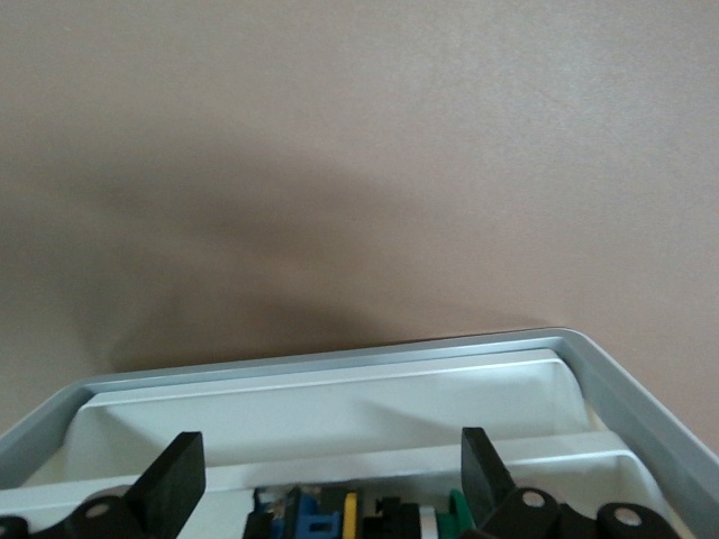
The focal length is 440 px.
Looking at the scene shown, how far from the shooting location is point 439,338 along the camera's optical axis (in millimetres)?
237

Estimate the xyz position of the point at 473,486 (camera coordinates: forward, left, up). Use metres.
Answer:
(0.132, -0.034, -0.065)

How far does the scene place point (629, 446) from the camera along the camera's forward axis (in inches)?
6.30

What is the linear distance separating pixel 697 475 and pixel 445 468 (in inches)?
2.98

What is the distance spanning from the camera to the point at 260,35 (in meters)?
0.19

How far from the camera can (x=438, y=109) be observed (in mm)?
199

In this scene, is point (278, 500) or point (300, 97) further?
point (300, 97)

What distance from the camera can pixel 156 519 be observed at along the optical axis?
116 mm

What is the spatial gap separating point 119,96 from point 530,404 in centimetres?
25.0

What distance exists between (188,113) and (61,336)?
151 mm

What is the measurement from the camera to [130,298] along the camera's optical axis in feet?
0.78

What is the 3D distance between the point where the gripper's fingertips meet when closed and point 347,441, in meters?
0.07

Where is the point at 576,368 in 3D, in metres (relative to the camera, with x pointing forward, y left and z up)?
(0.204, -0.101, -0.045)

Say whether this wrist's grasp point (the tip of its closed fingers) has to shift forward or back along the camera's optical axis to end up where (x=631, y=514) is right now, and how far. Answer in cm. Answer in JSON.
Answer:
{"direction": "back", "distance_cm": 7.0}

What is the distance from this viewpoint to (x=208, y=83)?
20.0 centimetres

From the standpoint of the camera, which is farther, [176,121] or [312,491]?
[176,121]

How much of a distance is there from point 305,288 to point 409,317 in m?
0.06

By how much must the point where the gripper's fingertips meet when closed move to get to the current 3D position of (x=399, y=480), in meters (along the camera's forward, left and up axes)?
(-0.009, -0.023, -0.012)

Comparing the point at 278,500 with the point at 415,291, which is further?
the point at 415,291

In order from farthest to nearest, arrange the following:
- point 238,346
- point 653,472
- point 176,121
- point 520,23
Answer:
point 238,346, point 176,121, point 520,23, point 653,472

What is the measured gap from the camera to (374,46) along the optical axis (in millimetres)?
191

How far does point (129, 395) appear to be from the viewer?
23.3 centimetres

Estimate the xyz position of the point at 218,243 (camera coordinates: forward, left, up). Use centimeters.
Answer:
(22.5, 7.5, 1.6)

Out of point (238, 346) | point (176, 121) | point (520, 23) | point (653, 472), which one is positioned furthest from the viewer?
point (238, 346)

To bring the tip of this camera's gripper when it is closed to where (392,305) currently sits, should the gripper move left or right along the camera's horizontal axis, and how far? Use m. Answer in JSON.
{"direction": "right", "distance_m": 0.026}

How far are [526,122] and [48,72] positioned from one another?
0.732 feet

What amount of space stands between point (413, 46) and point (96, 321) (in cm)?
22.2
